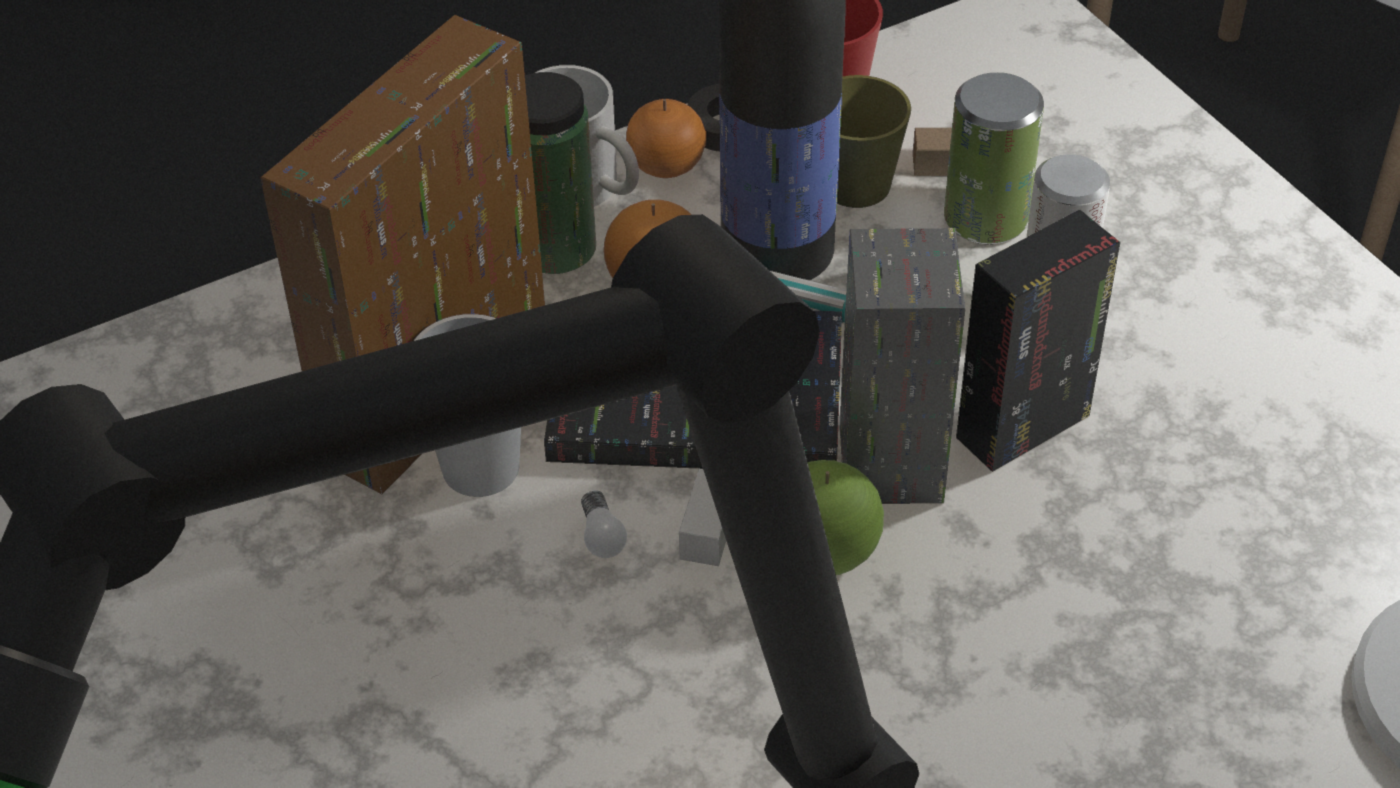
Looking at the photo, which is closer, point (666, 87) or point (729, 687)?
point (729, 687)

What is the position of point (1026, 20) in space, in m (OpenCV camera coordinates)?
(0.281, -0.322, 1.858)

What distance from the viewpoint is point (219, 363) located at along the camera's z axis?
1588 mm

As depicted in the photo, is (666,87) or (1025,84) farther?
(666,87)

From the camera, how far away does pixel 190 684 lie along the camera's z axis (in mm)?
1391

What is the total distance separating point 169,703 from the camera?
1.381m

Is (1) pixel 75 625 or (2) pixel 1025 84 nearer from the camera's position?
(1) pixel 75 625

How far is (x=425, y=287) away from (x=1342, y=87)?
5.641 feet

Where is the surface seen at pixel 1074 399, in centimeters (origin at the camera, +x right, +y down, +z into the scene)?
(26.3, 0.4, 151.2)

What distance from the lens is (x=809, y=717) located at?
107.8cm

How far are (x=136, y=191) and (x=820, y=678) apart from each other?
6.030 ft

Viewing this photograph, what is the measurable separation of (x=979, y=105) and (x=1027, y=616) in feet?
1.303

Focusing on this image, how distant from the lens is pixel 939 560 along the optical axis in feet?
4.768

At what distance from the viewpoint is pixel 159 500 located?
843 mm

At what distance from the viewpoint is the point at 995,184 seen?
1615 mm

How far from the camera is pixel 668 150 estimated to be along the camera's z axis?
168.2 cm

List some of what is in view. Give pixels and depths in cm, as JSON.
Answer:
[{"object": "box", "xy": [1035, 338], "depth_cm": 142.8}]

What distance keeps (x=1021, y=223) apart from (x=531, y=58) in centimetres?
131.6
